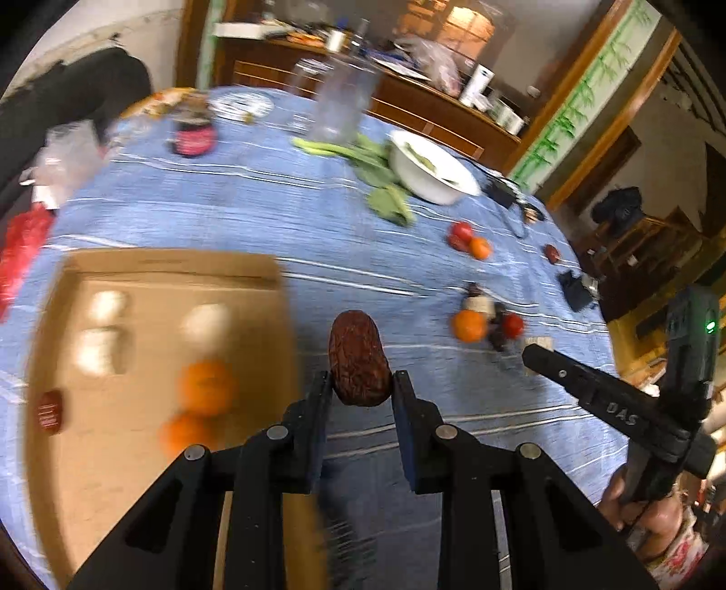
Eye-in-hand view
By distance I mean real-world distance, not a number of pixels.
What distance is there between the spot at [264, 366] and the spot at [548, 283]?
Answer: approximately 457 mm
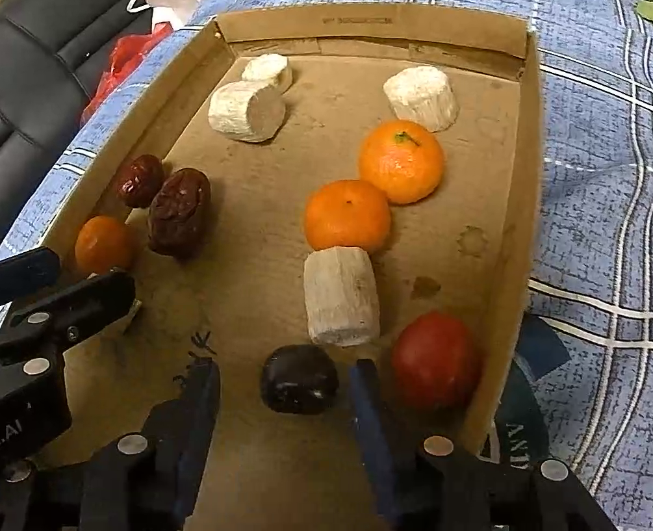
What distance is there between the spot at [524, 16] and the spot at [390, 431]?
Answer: approximately 264 mm
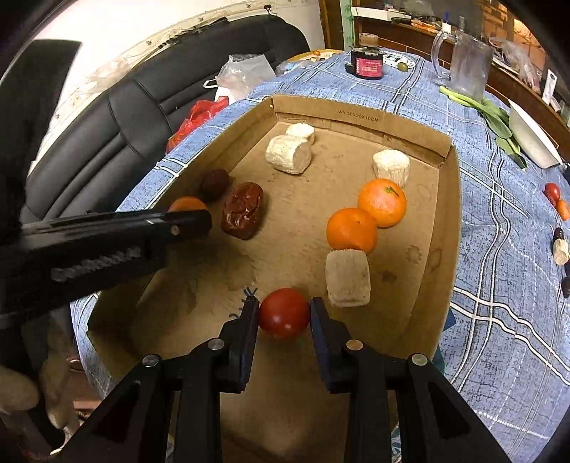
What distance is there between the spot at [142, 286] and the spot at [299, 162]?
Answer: approximately 168 mm
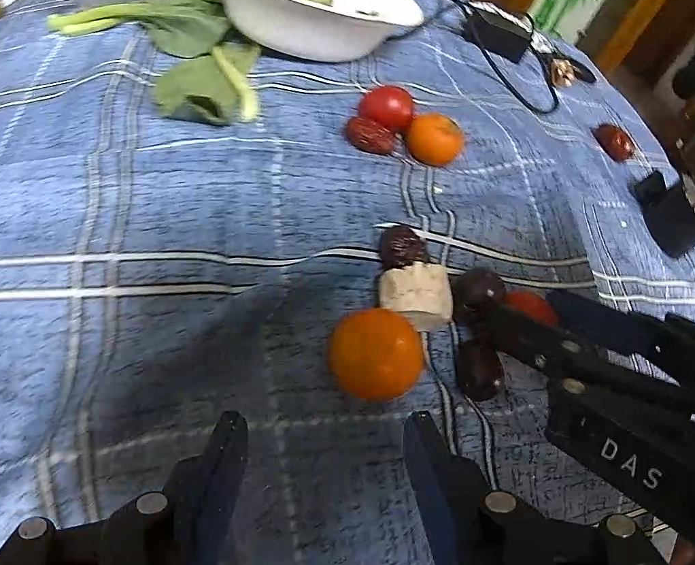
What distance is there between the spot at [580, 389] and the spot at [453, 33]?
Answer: approximately 382 mm
